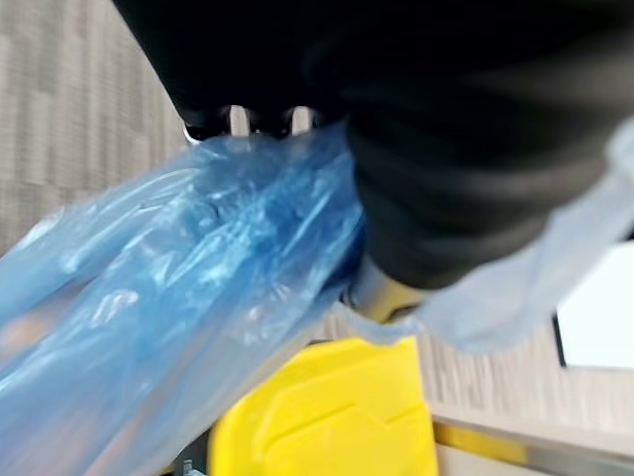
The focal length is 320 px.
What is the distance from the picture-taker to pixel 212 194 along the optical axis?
9.4 centimetres

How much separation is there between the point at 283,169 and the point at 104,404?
0.258 feet

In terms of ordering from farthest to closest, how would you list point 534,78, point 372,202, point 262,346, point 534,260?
point 534,260 > point 262,346 > point 372,202 > point 534,78

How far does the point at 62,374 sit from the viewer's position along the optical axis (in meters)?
0.074

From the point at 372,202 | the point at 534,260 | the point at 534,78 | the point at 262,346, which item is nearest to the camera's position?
the point at 534,78

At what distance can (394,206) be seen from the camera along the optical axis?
68mm

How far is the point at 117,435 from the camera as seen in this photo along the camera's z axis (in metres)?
0.084

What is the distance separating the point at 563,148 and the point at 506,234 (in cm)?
2.0

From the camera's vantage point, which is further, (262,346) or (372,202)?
(262,346)

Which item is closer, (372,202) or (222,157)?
(372,202)

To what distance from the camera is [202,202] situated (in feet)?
0.301

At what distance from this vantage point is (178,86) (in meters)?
0.092

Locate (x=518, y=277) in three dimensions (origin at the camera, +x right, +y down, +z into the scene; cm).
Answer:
(7.6, 1.5, 11.9)

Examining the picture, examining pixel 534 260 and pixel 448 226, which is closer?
pixel 448 226

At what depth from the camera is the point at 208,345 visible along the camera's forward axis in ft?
0.298

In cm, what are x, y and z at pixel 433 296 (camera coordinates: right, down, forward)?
(3.8, 1.9, 10.4)

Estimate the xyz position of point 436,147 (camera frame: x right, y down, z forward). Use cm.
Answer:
(2.0, -1.5, 5.5)

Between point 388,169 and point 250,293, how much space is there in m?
0.052

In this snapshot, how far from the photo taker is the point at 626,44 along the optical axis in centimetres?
4.2

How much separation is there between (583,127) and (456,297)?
0.075 meters

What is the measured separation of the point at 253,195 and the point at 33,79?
708mm

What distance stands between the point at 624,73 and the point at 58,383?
12.1cm

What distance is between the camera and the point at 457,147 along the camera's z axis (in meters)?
0.054
